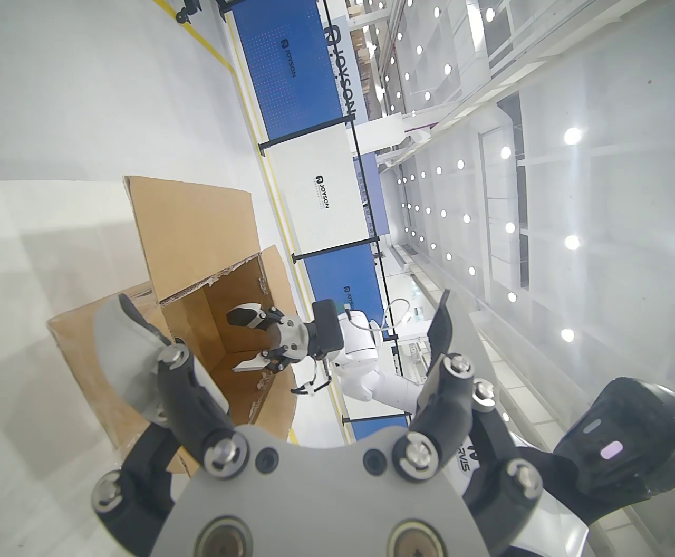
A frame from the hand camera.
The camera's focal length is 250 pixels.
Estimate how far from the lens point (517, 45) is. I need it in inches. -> It's roughly 149.2 inches from the lens.
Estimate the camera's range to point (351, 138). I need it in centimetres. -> The depth is 286.7 centimetres.
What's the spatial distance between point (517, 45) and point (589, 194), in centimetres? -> The distance is about 277.2 centimetres.
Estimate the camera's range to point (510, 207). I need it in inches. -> The camera is 197.4 inches from point (510, 207).
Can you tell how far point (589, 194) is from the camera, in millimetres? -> Around 3567 millimetres.
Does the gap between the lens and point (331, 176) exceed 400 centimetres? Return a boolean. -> False
